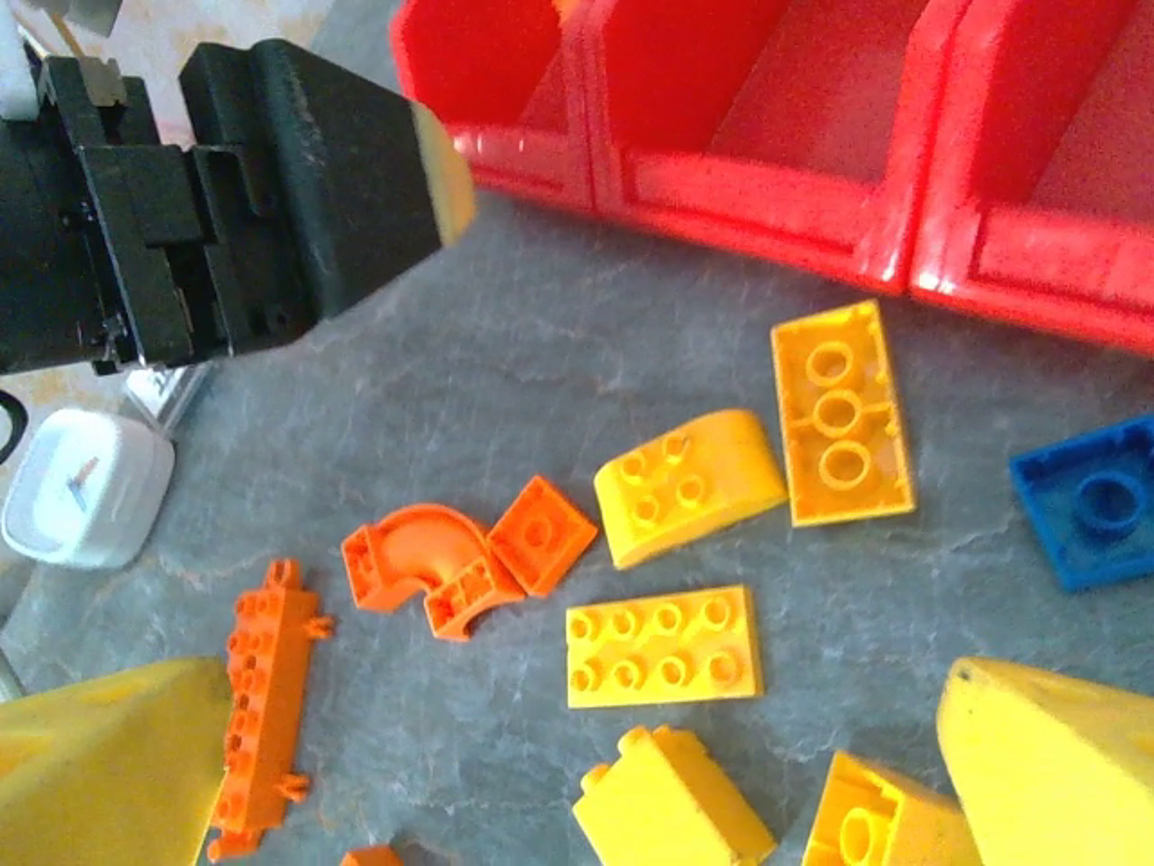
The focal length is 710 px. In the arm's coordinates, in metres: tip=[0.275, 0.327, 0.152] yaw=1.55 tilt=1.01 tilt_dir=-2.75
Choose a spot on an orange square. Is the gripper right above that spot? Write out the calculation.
Orange square: at (543, 533)
Where the gripper would land: (844, 723)
Gap right in the image ≈ -0.096 m
Gap up in the image ≈ 0.067 m
Image right, in the arm's axes = (cos(yaw), sin(yaw)) = (cos(1.55), sin(1.55)) = (0.021, 1.000)
Image up, in the arm's axes = (-sin(yaw), cos(yaw)) = (-1.000, 0.021)
Move = gap right · image right + gap up · image up = -0.096 · (0.021, 1.000) + 0.067 · (-1.000, 0.021) = (-0.069, -0.095) m
New position = tip + move = (0.275, 0.327) + (-0.069, -0.095) = (0.206, 0.232) m
Length of the move = √((-0.069)² + (-0.095)²) = 0.117 m
Lined up (within 0.02 m)? 0.117 ≥ 0.02, so no
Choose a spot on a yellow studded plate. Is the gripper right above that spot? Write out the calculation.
Yellow studded plate: at (664, 648)
Where the gripper would land: (844, 723)
Gap right in the image ≈ -0.048 m
Gap up in the image ≈ 0.022 m
Image right, in the arm's axes = (cos(yaw), sin(yaw)) = (cos(1.55), sin(1.55)) = (0.021, 1.000)
Image up, in the arm's axes = (-sin(yaw), cos(yaw)) = (-1.000, 0.021)
Move = gap right · image right + gap up · image up = -0.048 · (0.021, 1.000) + 0.022 · (-1.000, 0.021) = (-0.023, -0.048) m
New position = tip + move = (0.275, 0.327) + (-0.023, -0.048) = (0.252, 0.279) m
Length of the move = √((-0.023)² + (-0.048)²) = 0.053 m
Lined up (within 0.02 m)? 0.053 ≥ 0.02, so no
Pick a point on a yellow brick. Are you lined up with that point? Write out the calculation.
Yellow brick: at (666, 801)
Where the gripper would land: (844, 723)
Gap right in the image ≈ -0.040 m
Gap up in the image ≈ -0.019 m
Image right, in the arm's axes = (cos(yaw), sin(yaw)) = (cos(1.55), sin(1.55)) = (0.021, 1.000)
Image up, in the arm's axes = (-sin(yaw), cos(yaw)) = (-1.000, 0.021)
Move = gap right · image right + gap up · image up = -0.040 · (0.021, 1.000) + (-0.019) · (-1.000, 0.021) = (0.018, -0.040) m
New position = tip + move = (0.275, 0.327) + (0.018, -0.040) = (0.293, 0.287) m
Length of the move = √(0.018² + (-0.040)²) = 0.044 m
Lined up (within 0.02 m)? 0.044 ≥ 0.02, so no
